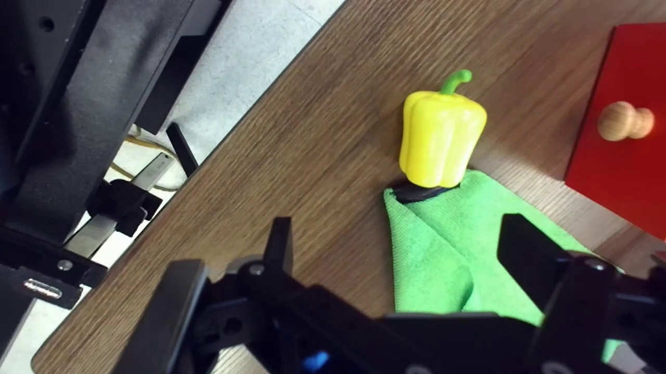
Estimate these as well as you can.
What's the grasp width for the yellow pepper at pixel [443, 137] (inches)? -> 1.9
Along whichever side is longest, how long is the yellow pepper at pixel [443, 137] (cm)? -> 7.0
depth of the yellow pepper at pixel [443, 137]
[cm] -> 23.4
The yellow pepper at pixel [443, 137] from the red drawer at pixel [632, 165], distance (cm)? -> 11.4
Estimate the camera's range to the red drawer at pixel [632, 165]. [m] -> 0.230
